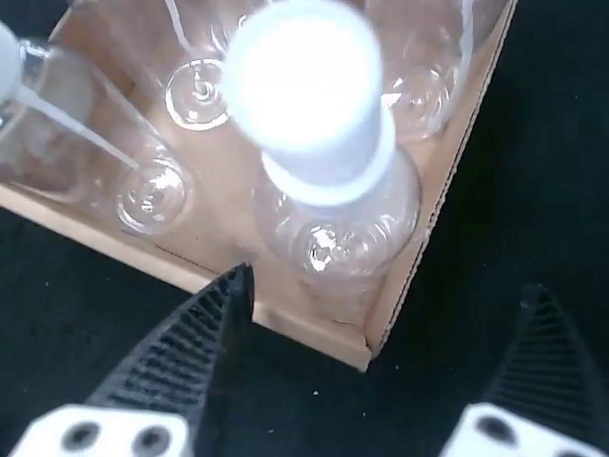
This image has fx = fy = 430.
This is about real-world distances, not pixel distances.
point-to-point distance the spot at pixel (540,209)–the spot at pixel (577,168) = 26 mm
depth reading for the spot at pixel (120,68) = 210 mm
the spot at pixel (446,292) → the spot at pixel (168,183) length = 133 mm
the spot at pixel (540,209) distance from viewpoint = 185 mm
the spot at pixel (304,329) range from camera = 131 mm
